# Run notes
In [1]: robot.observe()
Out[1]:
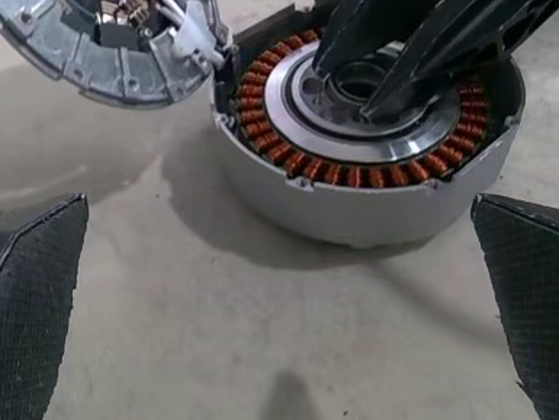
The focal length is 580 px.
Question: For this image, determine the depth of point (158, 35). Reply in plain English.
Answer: It's about 0.151 meters away.

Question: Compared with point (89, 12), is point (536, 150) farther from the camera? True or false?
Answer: True.

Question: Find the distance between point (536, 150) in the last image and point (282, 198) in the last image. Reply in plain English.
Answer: roughly 0.093 meters

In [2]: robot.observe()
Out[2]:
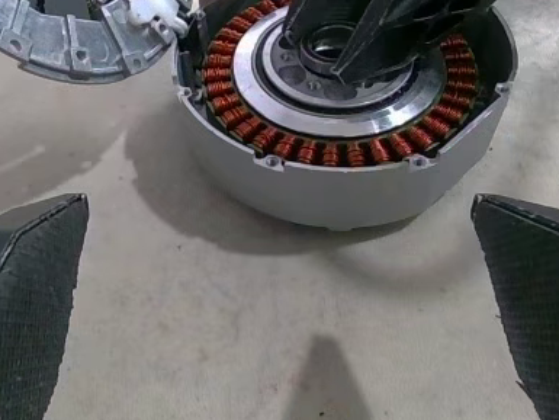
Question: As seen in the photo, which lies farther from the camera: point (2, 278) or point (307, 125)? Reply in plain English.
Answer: Point (307, 125), it's more distant.

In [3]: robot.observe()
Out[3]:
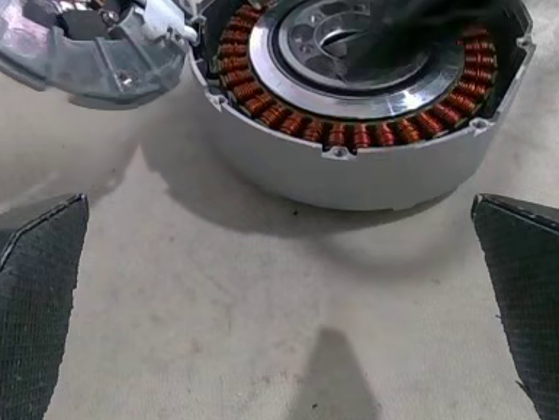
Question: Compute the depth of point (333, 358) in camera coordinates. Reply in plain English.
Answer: Approximately 0.135 meters.

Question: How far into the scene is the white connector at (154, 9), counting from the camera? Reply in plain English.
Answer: I'd say 0.138 meters.

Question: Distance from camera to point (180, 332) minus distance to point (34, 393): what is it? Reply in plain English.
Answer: 0.061 meters farther.

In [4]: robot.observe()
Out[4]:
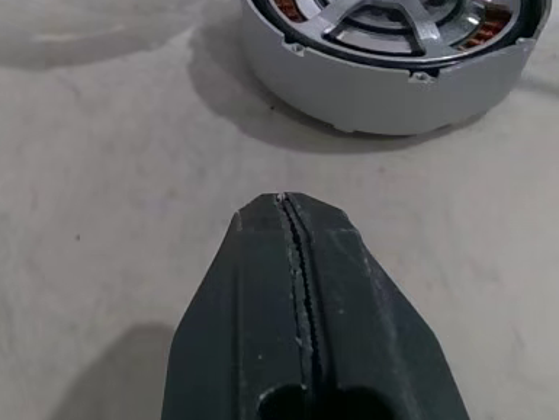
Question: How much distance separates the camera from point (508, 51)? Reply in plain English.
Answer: Estimated at 0.155 meters.

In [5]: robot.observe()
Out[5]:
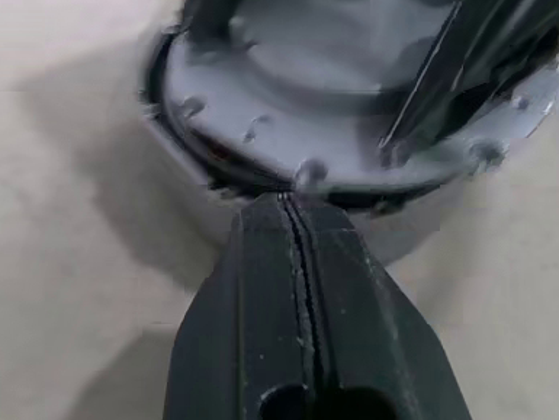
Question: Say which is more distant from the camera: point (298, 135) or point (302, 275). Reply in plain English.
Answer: Point (298, 135) sits farther back.

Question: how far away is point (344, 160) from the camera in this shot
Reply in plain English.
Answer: It's 0.117 meters away.

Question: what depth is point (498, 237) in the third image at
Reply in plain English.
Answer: About 0.098 meters from the camera.

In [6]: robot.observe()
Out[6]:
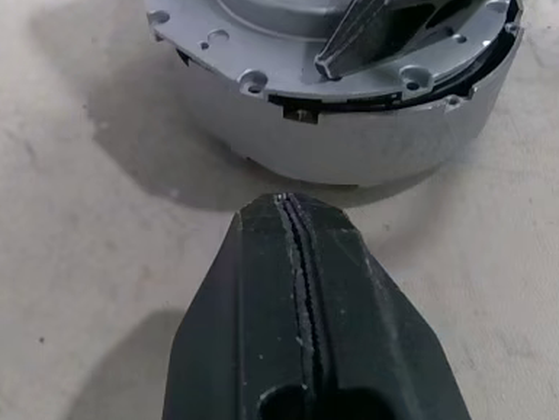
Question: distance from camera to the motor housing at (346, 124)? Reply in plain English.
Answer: Roughly 0.126 meters from the viewpoint.

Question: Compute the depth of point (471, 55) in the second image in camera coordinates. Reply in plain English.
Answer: 0.162 meters.

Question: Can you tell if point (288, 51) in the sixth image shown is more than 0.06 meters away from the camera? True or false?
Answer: True.

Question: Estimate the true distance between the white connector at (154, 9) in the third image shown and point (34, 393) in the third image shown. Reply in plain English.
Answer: My estimate is 0.096 meters.

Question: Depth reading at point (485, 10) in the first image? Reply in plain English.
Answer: About 0.146 meters from the camera.

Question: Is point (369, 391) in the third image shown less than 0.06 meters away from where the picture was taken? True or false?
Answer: False.

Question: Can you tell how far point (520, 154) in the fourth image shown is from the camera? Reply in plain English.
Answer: Its depth is about 0.162 meters.

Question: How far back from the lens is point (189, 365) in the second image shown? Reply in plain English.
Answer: About 0.136 meters.

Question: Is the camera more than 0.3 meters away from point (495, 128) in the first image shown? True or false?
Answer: False.

